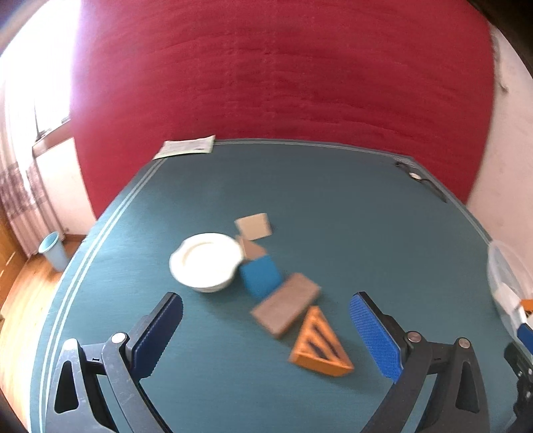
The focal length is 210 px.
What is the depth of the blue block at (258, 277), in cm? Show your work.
Real span ≈ 3.4 cm
Edges: (244, 286), (277, 268)
Span in pixels = √((277 - 244)² + (286 - 268)²) = 38 px
Depth = focal length × real span / span in pixels = 210 × 3.4 / 38 = 18.8 cm
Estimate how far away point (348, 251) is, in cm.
22.7
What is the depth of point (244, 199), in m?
0.30
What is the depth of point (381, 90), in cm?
42.2
